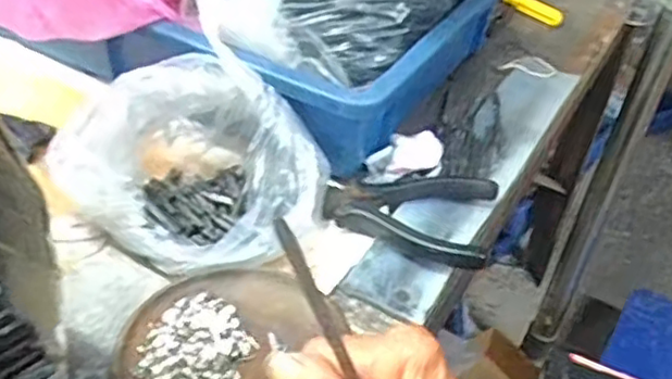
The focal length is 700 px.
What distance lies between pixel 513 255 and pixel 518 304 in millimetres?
98

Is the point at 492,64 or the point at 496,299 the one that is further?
the point at 496,299

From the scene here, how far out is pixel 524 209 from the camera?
130.7 cm

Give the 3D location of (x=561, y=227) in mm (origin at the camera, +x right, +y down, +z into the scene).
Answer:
(435, 73, 1339)

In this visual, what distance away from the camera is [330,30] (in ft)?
1.605

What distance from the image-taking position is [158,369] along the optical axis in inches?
13.19

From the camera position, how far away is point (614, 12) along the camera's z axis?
71.9cm

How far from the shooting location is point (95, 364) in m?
0.345

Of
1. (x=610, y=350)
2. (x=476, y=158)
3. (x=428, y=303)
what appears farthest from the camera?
(x=610, y=350)

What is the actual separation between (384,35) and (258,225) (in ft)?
0.586

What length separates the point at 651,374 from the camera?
3.408 feet

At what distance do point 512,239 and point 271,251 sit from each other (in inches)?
39.25

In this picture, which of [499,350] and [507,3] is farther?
[499,350]

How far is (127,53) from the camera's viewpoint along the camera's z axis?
50.5 centimetres

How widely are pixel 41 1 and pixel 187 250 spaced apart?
175 mm

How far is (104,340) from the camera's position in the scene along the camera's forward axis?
14.06 inches

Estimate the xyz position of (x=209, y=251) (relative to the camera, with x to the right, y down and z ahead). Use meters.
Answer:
(-0.070, 0.035, 0.393)

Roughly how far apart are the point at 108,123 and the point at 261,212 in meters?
0.099

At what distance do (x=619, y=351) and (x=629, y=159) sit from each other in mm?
682

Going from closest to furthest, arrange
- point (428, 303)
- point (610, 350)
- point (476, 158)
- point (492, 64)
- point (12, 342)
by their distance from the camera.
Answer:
point (12, 342), point (428, 303), point (476, 158), point (492, 64), point (610, 350)

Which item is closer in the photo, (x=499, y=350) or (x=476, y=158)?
(x=476, y=158)

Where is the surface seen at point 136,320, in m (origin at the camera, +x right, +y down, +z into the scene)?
(-0.099, 0.066, 0.353)

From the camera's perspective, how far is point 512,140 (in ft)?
1.692
